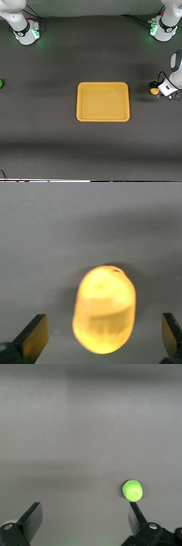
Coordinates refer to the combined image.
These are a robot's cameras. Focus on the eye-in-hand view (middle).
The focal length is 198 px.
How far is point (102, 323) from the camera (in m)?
0.18
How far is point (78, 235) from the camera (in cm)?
20.1
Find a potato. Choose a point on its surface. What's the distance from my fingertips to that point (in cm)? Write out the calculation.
Where the fingertips would meet: at (105, 326), depth ≈ 16.4 cm
Potato: at (104, 309), depth ≈ 17.9 cm
Forward = object depth − fingertip depth = 17.9 − 16.4 = 1.5 cm
Right of the fingertips ≈ -0.1 cm
Down from the fingertips ≈ -1.0 cm
Total distance = √(forward² + right² + down²) = √(1.5² + (-0.1)² + (-1.0)²) = 1.8 cm
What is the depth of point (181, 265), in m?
0.22
